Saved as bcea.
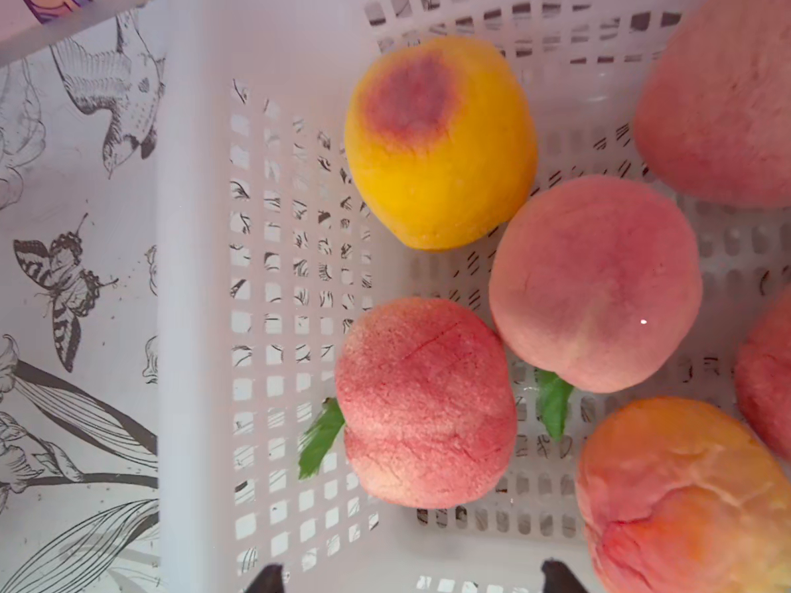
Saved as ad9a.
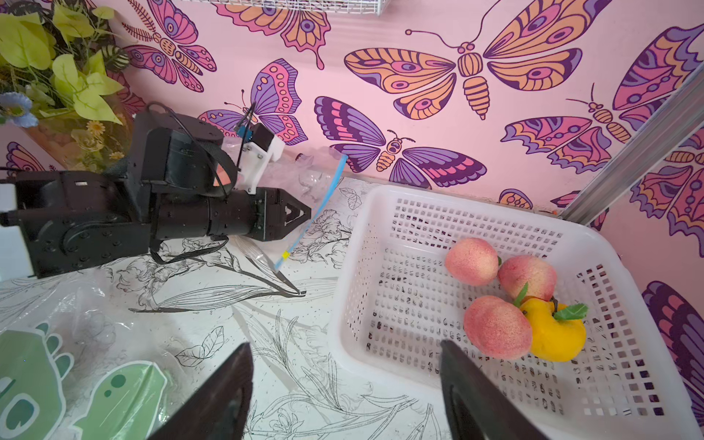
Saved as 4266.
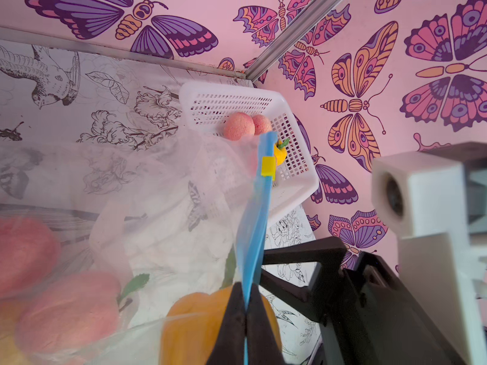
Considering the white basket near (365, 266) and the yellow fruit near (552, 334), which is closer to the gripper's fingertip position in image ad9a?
The white basket

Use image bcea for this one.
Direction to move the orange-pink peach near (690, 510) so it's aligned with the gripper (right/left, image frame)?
Left

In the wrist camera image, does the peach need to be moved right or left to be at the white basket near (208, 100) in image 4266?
Right

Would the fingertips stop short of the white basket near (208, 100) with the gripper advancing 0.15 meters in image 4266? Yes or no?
Yes

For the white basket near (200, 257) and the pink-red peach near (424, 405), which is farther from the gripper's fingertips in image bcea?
The white basket

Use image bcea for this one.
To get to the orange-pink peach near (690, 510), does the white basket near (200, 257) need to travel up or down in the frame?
Down

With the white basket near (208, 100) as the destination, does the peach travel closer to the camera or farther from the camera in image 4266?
Farther

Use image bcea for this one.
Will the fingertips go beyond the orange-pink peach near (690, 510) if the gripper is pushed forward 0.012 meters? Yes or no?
No

